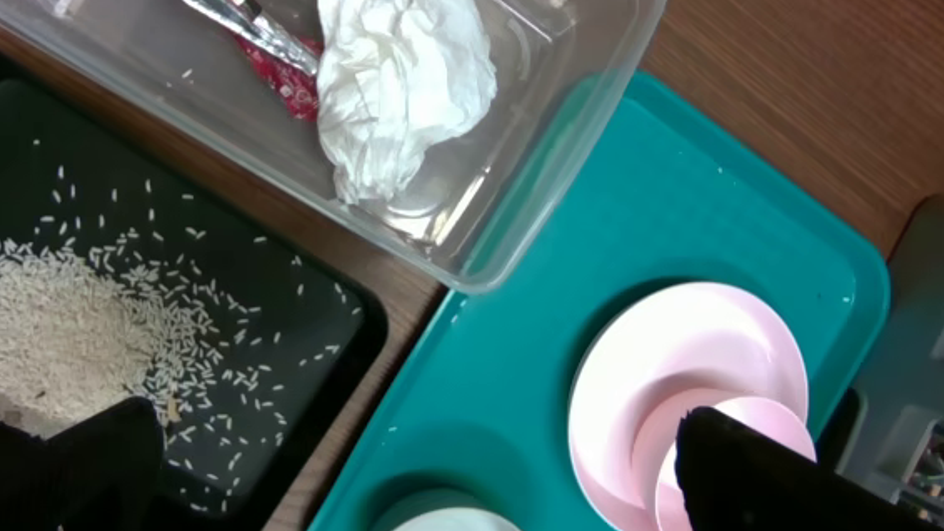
Say the move that gets the fingers lined up with the white tissue.
left: 0.8 centimetres, then up: 1.6 centimetres
Say whether the teal tray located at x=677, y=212 is less than 26 centimetres from the pincer tips. True or false?
false
Looking at the image, how far left or right of the fingertips is the pink plate located at x=699, y=336?
right: 19.8 centimetres
how far ahead of the gripper tips is the pink plate located at x=699, y=336 along its axis
24.4 centimetres
